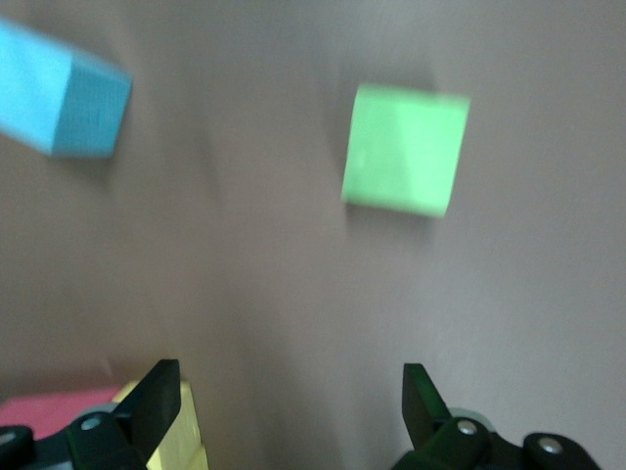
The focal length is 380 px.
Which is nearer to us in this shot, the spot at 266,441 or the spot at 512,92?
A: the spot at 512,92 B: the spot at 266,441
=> A
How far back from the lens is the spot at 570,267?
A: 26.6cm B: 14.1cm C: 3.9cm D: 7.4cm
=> A
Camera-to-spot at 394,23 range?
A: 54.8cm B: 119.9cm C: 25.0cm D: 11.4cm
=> C
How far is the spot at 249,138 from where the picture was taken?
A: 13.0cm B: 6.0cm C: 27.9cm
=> C
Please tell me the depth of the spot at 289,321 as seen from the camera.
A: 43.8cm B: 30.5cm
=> B
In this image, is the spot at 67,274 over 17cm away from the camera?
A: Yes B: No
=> A
